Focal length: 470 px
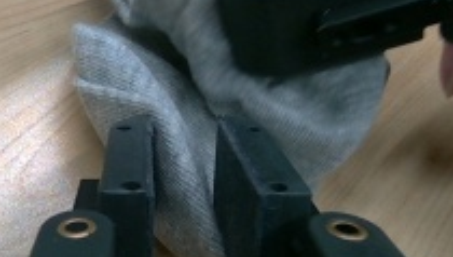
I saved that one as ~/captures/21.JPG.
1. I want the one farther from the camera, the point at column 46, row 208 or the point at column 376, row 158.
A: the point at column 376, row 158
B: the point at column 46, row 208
A
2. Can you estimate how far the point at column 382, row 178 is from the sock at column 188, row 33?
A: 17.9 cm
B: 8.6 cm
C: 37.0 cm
B
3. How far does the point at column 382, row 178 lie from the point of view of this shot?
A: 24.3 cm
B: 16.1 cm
B
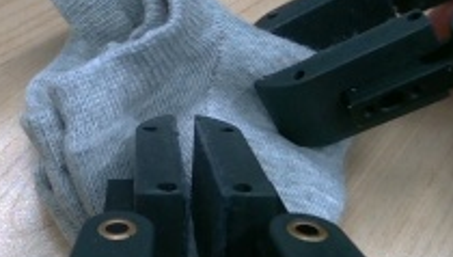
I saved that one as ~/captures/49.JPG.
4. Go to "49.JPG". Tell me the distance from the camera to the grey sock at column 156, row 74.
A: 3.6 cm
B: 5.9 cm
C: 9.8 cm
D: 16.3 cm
C
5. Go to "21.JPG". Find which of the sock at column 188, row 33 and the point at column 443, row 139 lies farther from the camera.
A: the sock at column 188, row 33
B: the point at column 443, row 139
B
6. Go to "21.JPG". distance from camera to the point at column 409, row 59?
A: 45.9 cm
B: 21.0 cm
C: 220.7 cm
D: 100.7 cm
B
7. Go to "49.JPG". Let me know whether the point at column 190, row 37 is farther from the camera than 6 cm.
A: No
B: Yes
B
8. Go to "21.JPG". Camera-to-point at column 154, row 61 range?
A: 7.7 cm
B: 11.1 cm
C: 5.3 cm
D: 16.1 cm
B
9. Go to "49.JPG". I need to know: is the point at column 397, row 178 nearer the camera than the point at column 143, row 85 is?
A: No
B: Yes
A
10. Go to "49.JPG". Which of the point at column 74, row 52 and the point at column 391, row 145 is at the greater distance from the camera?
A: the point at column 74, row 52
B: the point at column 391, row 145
B
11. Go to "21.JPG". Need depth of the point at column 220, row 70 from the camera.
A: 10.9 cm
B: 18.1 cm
A
